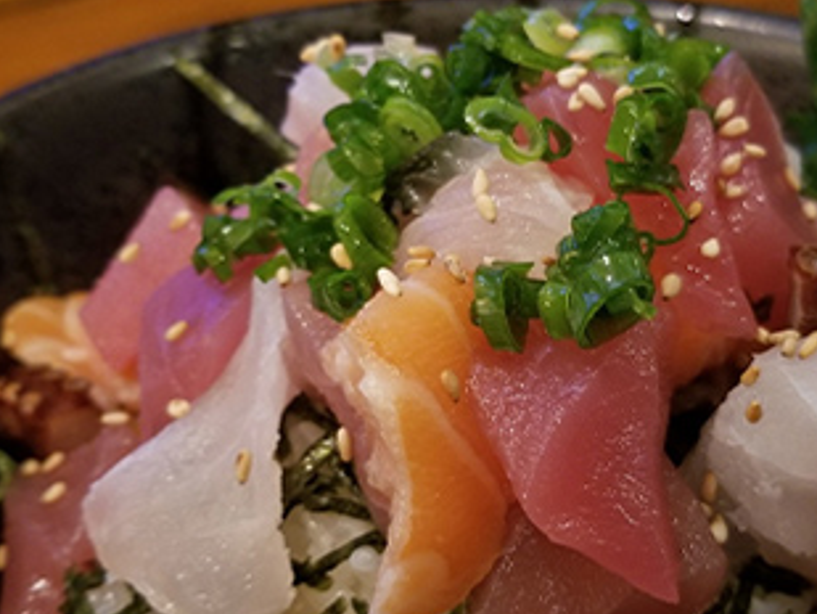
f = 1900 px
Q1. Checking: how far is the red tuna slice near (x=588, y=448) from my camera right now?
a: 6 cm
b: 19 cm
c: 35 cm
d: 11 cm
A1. b

